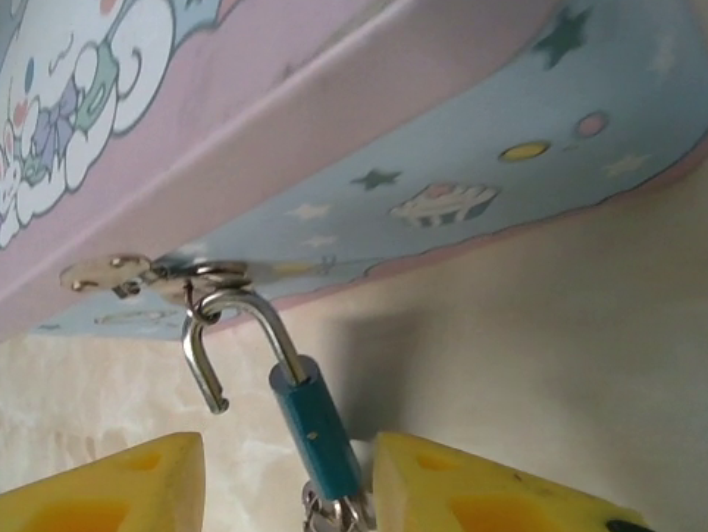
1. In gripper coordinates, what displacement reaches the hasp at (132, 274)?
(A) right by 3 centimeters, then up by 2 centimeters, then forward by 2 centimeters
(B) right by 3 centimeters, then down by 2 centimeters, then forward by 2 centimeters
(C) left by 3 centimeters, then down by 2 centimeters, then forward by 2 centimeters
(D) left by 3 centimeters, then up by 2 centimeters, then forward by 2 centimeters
D
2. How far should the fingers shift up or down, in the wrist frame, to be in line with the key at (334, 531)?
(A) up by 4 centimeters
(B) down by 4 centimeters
B
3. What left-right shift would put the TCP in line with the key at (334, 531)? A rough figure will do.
right by 1 centimeter
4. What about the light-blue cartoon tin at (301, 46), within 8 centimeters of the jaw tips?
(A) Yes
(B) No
A
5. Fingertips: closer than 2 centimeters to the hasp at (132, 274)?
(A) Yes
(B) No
B
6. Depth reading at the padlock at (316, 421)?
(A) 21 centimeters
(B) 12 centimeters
B
